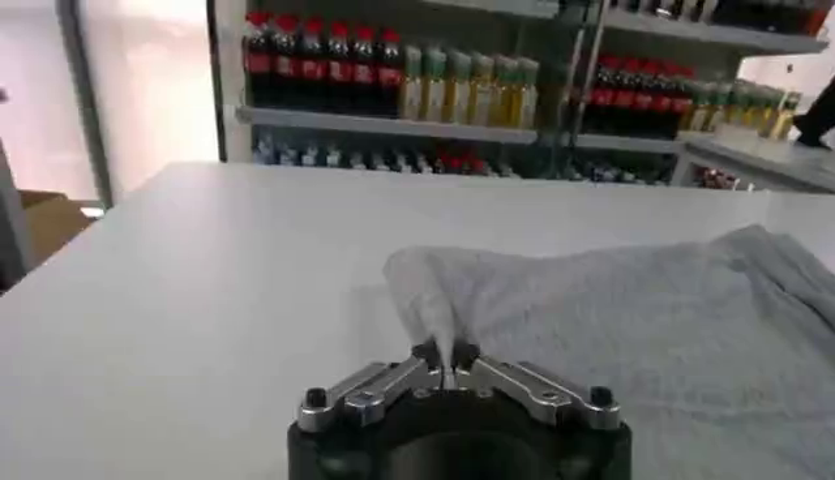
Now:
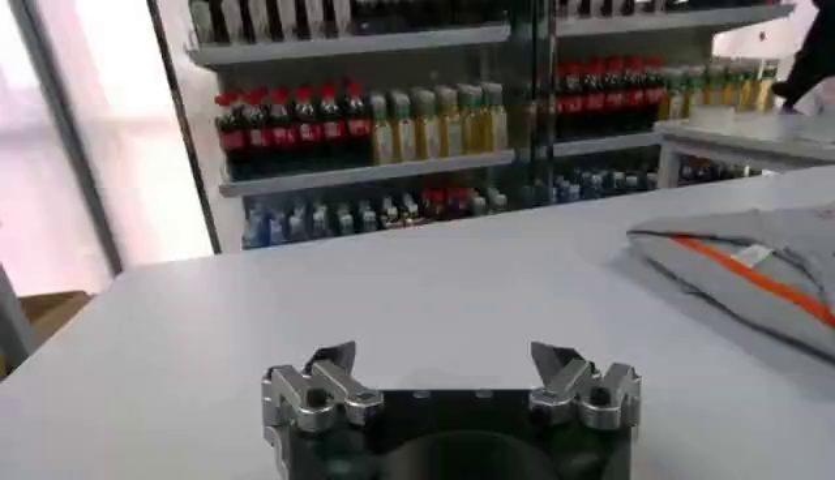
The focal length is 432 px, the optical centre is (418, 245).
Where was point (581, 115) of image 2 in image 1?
[609, 110]
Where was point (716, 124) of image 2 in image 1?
[739, 141]
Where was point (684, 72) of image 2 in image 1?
[712, 88]
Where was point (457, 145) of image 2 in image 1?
[483, 115]
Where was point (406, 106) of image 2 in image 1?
[441, 63]
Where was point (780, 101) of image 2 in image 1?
[795, 134]
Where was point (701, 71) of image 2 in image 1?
[727, 90]
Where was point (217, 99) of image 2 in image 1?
[248, 18]
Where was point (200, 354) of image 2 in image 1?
[275, 248]
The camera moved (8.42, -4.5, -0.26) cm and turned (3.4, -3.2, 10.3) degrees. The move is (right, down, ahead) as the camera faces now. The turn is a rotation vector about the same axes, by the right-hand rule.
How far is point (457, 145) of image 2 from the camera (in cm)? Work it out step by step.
Match in image 1: (483, 115)
Lens distortion: small
Corrected for the turn = (483, 115) rotated by (-3.4, 3.2, -10.3) degrees = (485, 130)
Shift in x = 485 − 457 = 28 px
Pixels from centre = 485 − 418 = 67 px
Depth = (focal length × move right − pixels from centre × move ahead) / shift = (432 × 8.42 − 67 × (-0.26)) / 28 = (3637.44 − (-17.42)) / 28 = 3654.86 / 28 = 130.5 cm
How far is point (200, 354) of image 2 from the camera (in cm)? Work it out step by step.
Match in image 1: (275, 248)
Lens distortion: small
Corrected for the turn = (275, 248) rotated by (-3.4, 3.2, -10.3) degrees = (306, 296)
Shift in x = 306 − 200 = 106 px
Pixels from centre = 306 − 418 = -112 px
Depth = (focal length × move right − pixels from centre × move ahead) / shift = (432 × 8.42 − (-112) × (-0.26)) / 106 = (3637.44 − 29.12) / 106 = 3608.32 / 106 = 34.0 cm
